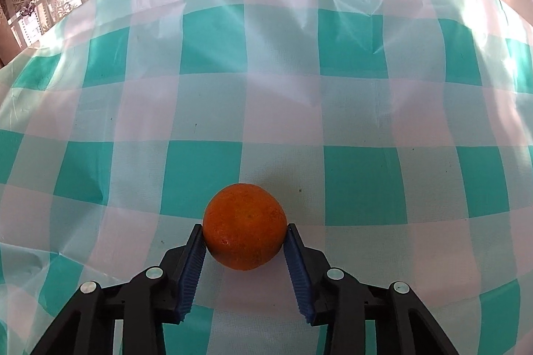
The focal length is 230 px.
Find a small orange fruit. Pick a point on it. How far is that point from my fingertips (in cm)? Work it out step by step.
Where the fingertips would meet: pixel (246, 238), depth ≈ 12.9 cm
Small orange fruit: pixel (245, 222), depth ≈ 10.2 cm
Ahead = object depth - fingertip depth = 10.2 - 12.9 = -2.7 cm
Right of the fingertips ≈ 0.0 cm
Down from the fingertips ≈ -1.5 cm
Straight-line distance = sqrt(ahead^2 + right^2 + down^2) = sqrt((-2.7)^2 + 0.0^2 + (-1.5)^2) = 3.1 cm
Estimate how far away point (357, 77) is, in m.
0.144
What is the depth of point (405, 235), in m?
0.108
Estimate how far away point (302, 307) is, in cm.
7.2
